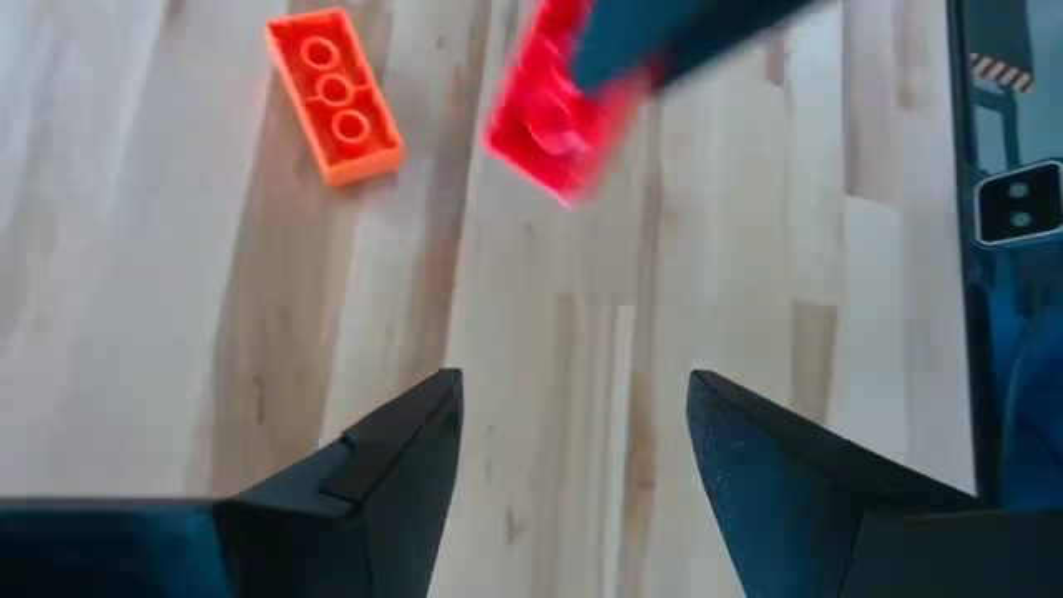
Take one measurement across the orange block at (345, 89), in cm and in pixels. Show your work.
True size ≈ 3.2 cm
Edges: (298, 109), (373, 78)
Size in the image = √((373 − 298)² + (109 − 78)²) = 81 px
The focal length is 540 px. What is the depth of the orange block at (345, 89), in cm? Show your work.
Depth = focal length × true size / size in the image = 540 × 3.2 / 81 = 21.3 cm
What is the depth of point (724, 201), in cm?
28.9
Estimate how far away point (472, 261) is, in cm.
24.1
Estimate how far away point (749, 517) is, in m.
0.084
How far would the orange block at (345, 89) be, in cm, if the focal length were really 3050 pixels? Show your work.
Depth = focal length × true size / size in the image = 3050 × 3.2 / 81 = 120.5 cm
